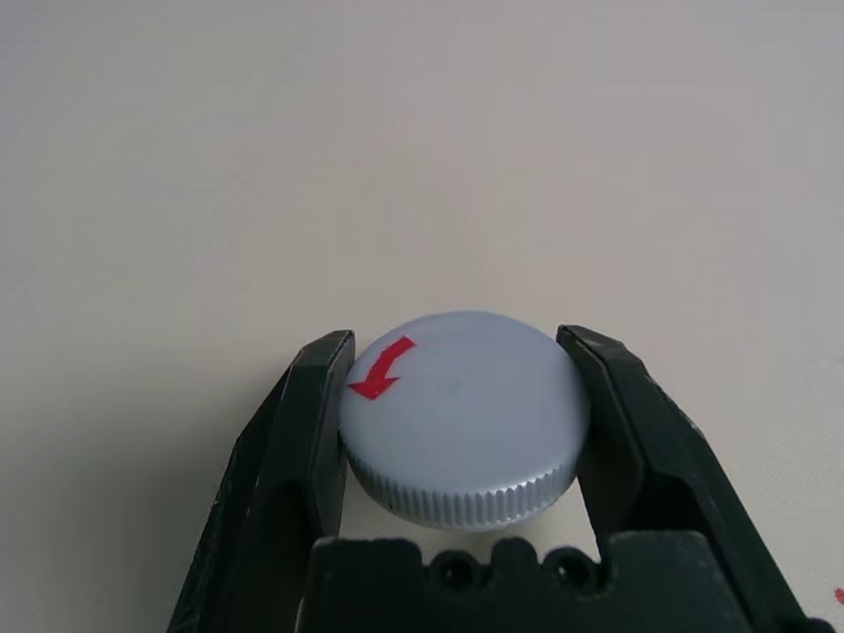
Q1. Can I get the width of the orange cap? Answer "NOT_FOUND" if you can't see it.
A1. NOT_FOUND

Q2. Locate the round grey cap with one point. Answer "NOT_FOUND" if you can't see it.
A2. (x=462, y=414)

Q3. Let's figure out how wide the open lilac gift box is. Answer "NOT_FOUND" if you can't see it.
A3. NOT_FOUND

